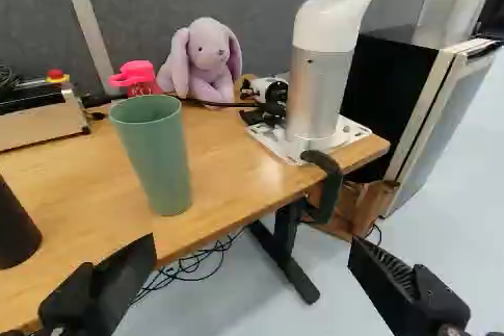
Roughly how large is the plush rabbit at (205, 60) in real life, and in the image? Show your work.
Real size ≈ 19.1 cm
Edges: (171, 50), (240, 70)
Apparent size = √((240 - 171)² + (70 - 50)²) = 72 px
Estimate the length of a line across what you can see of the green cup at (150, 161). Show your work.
Real size ≈ 16.5 cm
Edges: (143, 96), (157, 212)
Apparent size = √((157 - 143)² + (212 - 96)²) = 117 px
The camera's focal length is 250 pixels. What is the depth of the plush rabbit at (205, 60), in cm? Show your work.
Distance = focal length · real size / apparent size = 250 · 19.1 / 72 = 66.3 cm
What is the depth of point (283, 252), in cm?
100.4
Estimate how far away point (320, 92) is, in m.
0.469
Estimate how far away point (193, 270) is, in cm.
102.1
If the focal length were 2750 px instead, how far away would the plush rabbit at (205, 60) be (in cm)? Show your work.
Distance = focal length · real size / apparent size = 2750 · 19.1 / 72 = 729.5 cm
